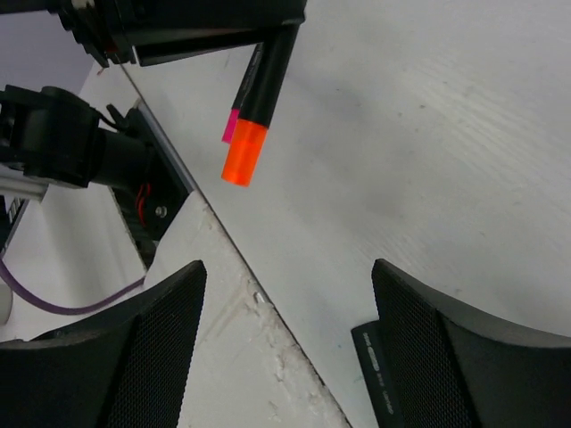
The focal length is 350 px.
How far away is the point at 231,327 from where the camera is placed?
0.308 metres

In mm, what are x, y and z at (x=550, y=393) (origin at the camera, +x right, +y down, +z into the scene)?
(39, 26, 52)

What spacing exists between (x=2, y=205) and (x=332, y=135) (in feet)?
3.798

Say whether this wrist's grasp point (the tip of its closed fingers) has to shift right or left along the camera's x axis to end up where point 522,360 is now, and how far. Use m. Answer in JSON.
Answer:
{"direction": "right", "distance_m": 0.037}

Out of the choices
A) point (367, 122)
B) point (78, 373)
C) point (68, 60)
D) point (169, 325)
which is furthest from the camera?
point (68, 60)

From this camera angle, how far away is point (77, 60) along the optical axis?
57.1 centimetres

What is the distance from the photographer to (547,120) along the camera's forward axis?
0.193 m

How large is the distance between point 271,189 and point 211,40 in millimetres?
158

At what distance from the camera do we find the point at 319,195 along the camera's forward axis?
0.918ft

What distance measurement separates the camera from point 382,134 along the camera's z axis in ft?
0.836

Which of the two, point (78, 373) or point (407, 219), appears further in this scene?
point (407, 219)

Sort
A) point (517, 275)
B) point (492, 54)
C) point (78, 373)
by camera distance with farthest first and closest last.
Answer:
point (492, 54) > point (517, 275) > point (78, 373)

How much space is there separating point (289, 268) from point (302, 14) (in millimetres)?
182

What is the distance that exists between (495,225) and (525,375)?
170 millimetres

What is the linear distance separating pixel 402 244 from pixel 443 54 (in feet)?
0.433

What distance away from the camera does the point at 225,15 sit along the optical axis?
0.152 metres

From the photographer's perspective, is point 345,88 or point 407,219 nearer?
point 407,219

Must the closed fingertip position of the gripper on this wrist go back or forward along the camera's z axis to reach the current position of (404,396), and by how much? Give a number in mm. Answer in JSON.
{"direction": "back", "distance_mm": 38}

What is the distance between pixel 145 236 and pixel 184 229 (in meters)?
0.074

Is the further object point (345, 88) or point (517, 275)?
point (345, 88)

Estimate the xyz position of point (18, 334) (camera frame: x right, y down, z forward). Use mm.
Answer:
(-500, 210, 632)

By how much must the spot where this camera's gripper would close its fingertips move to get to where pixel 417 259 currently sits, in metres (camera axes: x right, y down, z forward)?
(0.081, 0.008, 0.075)

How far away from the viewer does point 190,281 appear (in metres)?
0.128

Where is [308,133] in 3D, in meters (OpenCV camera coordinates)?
(0.013, -0.073, 0.297)

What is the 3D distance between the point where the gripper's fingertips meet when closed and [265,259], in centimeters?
15.6

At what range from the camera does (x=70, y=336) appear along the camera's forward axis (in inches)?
2.89

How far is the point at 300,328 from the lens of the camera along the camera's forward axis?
270mm
